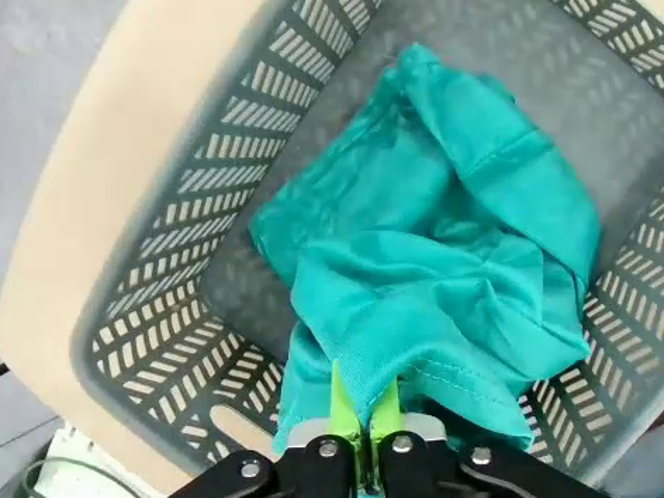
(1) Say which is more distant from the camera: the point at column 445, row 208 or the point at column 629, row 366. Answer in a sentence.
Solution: The point at column 445, row 208 lies farther out.
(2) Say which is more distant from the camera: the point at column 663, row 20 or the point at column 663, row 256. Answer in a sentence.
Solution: The point at column 663, row 256 lies farther out.
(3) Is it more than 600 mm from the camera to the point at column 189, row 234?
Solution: nope
